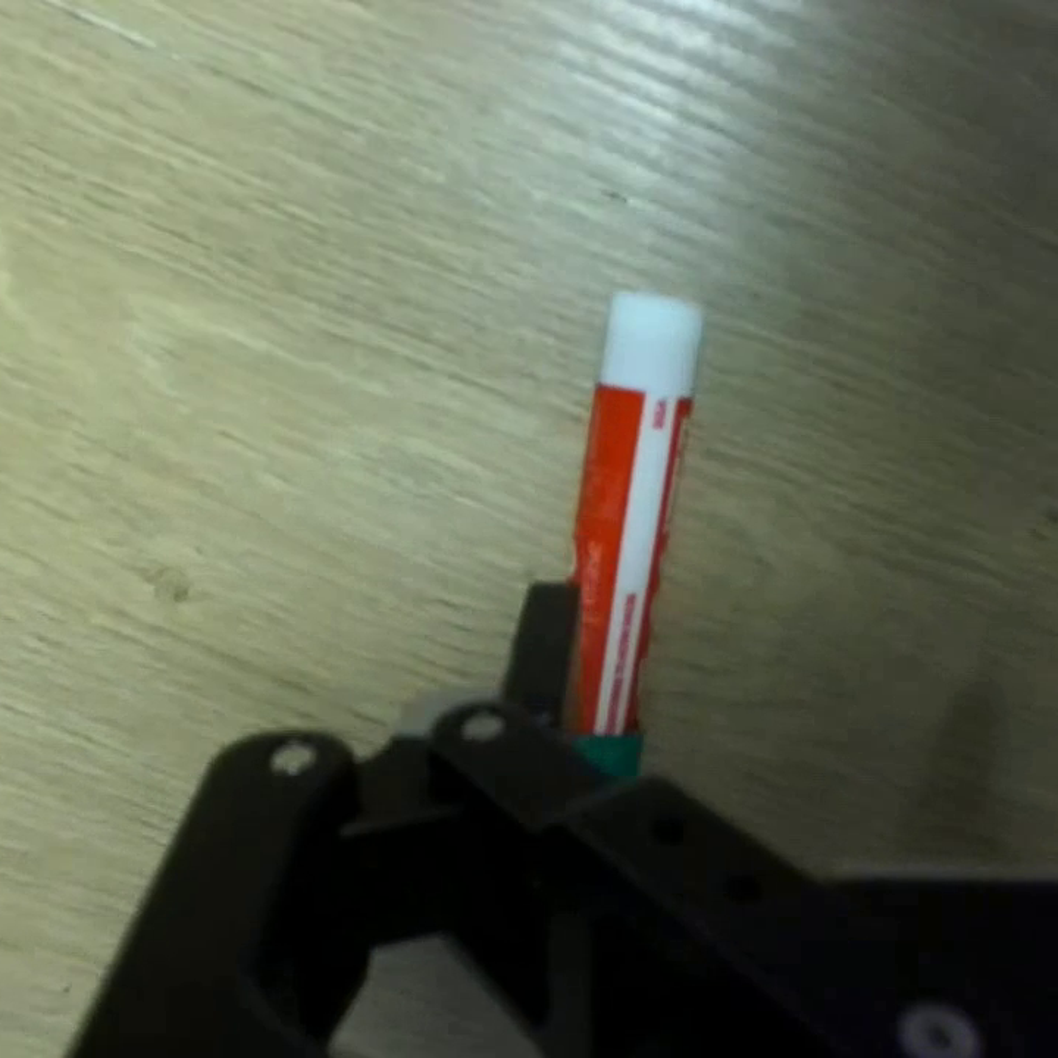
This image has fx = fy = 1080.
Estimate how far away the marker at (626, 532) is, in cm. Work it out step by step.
True span ≈ 1.7 cm
Endpoints: (577, 525), (666, 538)
Span in the image = √((666 - 577)² + (538 - 525)²) = 90 px
Depth = focal length · true span / span in the image = 1080 · 1.7 / 90 = 20.4 cm
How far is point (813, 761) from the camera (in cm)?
21.8
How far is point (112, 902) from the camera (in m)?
0.22
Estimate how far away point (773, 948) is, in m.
0.08
